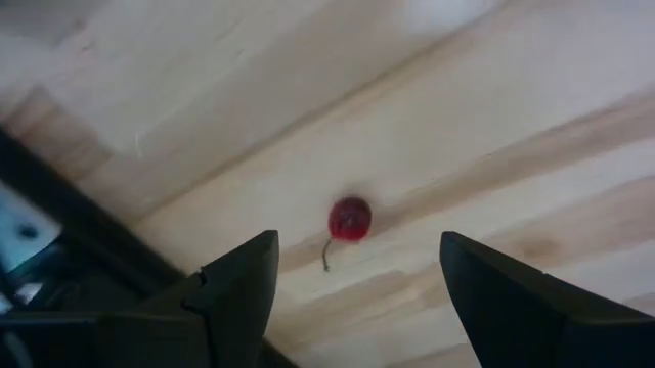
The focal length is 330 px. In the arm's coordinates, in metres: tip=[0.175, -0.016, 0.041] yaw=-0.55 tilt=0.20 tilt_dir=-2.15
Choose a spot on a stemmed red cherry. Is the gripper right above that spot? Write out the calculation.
Stemmed red cherry: at (349, 219)
Spot straight below the gripper: (353, 172)
Gap right in the picture ≈ -0.002 m
Gap up in the picture ≈ -0.018 m
Picture right, in the arm's axes = (cos(yaw), sin(yaw)) = (cos(-0.55), sin(-0.55)) = (0.853, -0.523)
Picture up, in the arm's axes = (-sin(yaw), cos(yaw)) = (0.523, 0.853)
Move = gap right × picture right + gap up × picture up = -0.002 × (0.853, -0.523) + (-0.018) × (0.523, 0.853) = (-0.011, -0.014) m
New position = tip + move = (0.175, -0.016) + (-0.011, -0.014) = (0.164, -0.030) m
Length of the move = √((-0.011)² + (-0.014)²) = 0.018 m
Lined up (within 0.02 m)? 0.018 < 0.02, so yes
